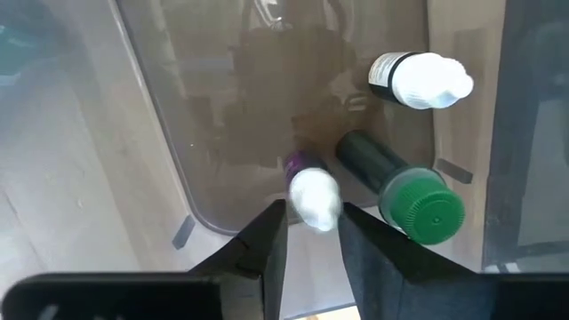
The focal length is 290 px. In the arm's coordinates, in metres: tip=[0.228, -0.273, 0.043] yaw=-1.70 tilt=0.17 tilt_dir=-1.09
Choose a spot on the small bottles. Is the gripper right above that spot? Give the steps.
Small bottles: pixel (418, 79)
Going straight down, the gripper lands at: (313, 212)
Gap right in the picture ≈ 0.027 m
Gap up in the picture ≈ 0.048 m
Picture right, in the arm's axes = (cos(yaw), sin(yaw)) = (cos(-1.70), sin(-1.70)) = (-0.129, -0.992)
Picture up, in the arm's axes = (-sin(yaw), cos(yaw)) = (0.992, -0.129)
Move = gap right × picture right + gap up × picture up = 0.027 × (-0.129, -0.992) + 0.048 × (0.992, -0.129) = (0.044, -0.033) m
Target = tip + move = (0.228, -0.273) + (0.044, -0.033) = (0.272, -0.306) m
Distance to move = √(0.044² + (-0.033)²) = 0.055 m
Lined up (within 0.02 m)? 0.055 ≥ 0.02, so no
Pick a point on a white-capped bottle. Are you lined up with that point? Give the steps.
White-capped bottle: pixel (313, 193)
Going straight down, the gripper lands at: (313, 212)
Gap right in the picture ≈ -0.002 m
Gap up in the picture ≈ 0.010 m
Picture right, in the arm's axes = (cos(yaw), sin(yaw)) = (cos(-1.70), sin(-1.70)) = (-0.129, -0.992)
Picture up, in the arm's axes = (-sin(yaw), cos(yaw)) = (0.992, -0.129)
Move = gap right × picture right + gap up × picture up = -0.002 × (-0.129, -0.992) + 0.010 × (0.992, -0.129) = (0.010, 0.001) m
Target = tip + move = (0.228, -0.273) + (0.010, 0.001) = (0.238, -0.272) m
Distance to move = √(0.010² + 0.001²) = 0.010 m
Lined up (within 0.02 m)? 0.010 < 0.02, so yes
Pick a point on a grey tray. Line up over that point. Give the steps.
Grey tray: pixel (222, 133)
Going straight down, the gripper lands at: (313, 212)
Gap right in the picture ≈ -0.036 m
Gap up in the picture ≈ 0.026 m
Picture right, in the arm's axes = (cos(yaw), sin(yaw)) = (cos(-1.70), sin(-1.70)) = (-0.129, -0.992)
Picture up, in the arm's axes = (-sin(yaw), cos(yaw)) = (0.992, -0.129)
Move = gap right × picture right + gap up × picture up = -0.036 × (-0.129, -0.992) + 0.026 × (0.992, -0.129) = (0.030, 0.032) m
Target = tip + move = (0.228, -0.273) + (0.030, 0.032) = (0.258, -0.241) m
Distance to move = √(0.030² + 0.032²) = 0.044 m
Lined up before moving (within 0.02 m)? 0.044 ≥ 0.02, so no
